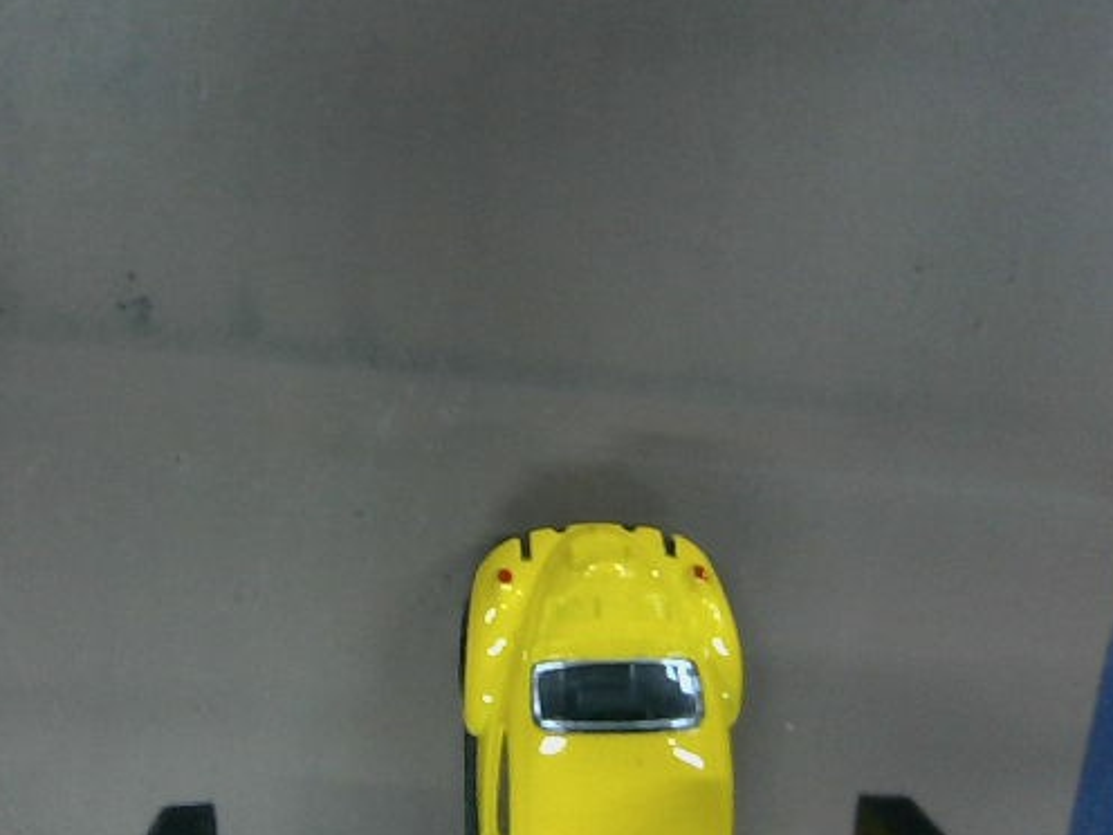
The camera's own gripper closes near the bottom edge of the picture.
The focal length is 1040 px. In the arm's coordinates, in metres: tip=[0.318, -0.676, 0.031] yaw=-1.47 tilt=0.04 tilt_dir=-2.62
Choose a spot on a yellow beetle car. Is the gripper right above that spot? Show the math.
Yellow beetle car: pixel (604, 809)
Spot straight below the gripper: (532, 831)
Error right in the image ≈ 0.011 m
Error up in the image ≈ 0.006 m
Image right, in the arm's axes = (cos(yaw), sin(yaw)) = (cos(-1.47), sin(-1.47)) = (0.101, -0.995)
Image up, in the arm's axes = (-sin(yaw), cos(yaw)) = (0.995, 0.101)
Move = error right × image right + error up × image up = 0.011 × (0.101, -0.995) + 0.006 × (0.995, 0.101) = (0.007, -0.010) m
New position = tip + move = (0.318, -0.676) + (0.007, -0.010) = (0.325, -0.686) m
Length of the move = √(0.007² + (-0.010)²) = 0.012 m
Lined up (within 0.02 m)? 0.012 < 0.02, so yes
